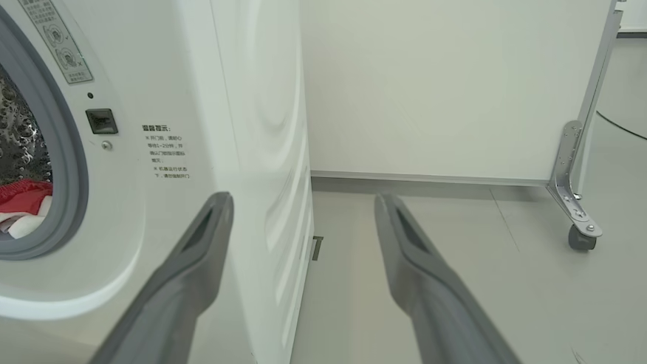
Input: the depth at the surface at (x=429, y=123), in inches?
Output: 35.6 in
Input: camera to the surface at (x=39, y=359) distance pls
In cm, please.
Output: 46.1 cm
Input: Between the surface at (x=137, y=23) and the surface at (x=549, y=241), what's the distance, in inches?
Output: 37.4 in
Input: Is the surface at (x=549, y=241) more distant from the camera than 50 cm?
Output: yes
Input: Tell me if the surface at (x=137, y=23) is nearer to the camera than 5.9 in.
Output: no
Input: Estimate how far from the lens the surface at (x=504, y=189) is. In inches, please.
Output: 42.9 in
